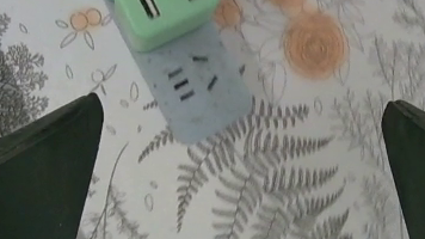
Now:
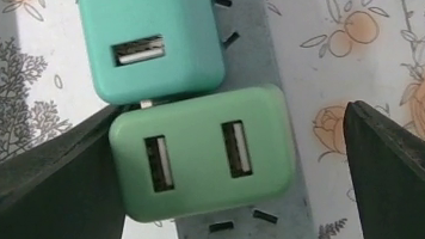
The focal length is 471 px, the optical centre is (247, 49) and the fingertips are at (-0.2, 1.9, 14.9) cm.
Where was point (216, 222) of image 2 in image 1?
[172, 71]
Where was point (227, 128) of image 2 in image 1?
out of view
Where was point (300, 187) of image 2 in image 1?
[215, 35]
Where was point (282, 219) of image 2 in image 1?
[210, 57]
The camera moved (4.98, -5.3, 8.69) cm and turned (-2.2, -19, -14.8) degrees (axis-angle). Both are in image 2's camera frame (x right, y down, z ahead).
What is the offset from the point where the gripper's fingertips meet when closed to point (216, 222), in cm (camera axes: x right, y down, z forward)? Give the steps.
Same point in image 1: (172, 71)
Lens distortion: small
Corrected for the turn = (172, 71) rotated by (2.2, 19, 14.8) degrees = (327, 53)
Disparity in y = 53 − 222 = -169 px
Pixels from centre = 53 − 49 = 4 px
Depth = (focal length × move down − pixels from centre × move ahead) ÷ disparity = (471 × (-5.3) − 4 × 8.69) ÷ (-169) = (-2496.3 − 34.76) ÷ (-169) = -2531.06 ÷ (-169) = 15.0 cm
Right of the camera = (x − centre x) × depth ÷ focal length = (216 − 247) × 15.0 ÷ 471 = -1.0 cm
Down from the camera = (y − centre y) × depth ÷ focal length = (222 − 49) × 15.0 ÷ 471 = 5.5 cm
From the fingertips = (right, down, depth) − fingertips = (-1.0, 5.5, 15.0) − (-0.2, 1.9, 14.9) = (-0.8, 3.6, 0.1) cm
Between the fingers? no
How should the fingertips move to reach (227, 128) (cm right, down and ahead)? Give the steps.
Same point in image 1: out of view, so can't triangulate
Depth by eye ≈ 10.5 cm
Right of the camera = (x − centre x) × depth ÷ focal length = (227 − 247) × 10.5 ÷ 471 = -0.4 cm
Down from the camera = (y − centre y) × depth ÷ focal length = (128 − 49) × 10.5 ÷ 471 = 1.8 cm
From the fingertips = (right, down, depth) − fingertips = (-0.4, 1.8, 10.5) − (-0.2, 1.9, 14.9) = (-0.2, -0.1, -4.4) cm
Between the fingers? no
